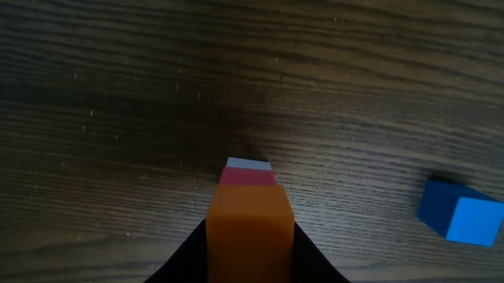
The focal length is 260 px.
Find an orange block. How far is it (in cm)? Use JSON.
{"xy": [249, 215], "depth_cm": 7.9}
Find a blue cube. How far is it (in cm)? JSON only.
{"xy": [459, 211], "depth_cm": 13.6}
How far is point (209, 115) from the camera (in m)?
0.15
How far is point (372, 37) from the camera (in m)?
0.14
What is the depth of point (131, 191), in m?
0.16
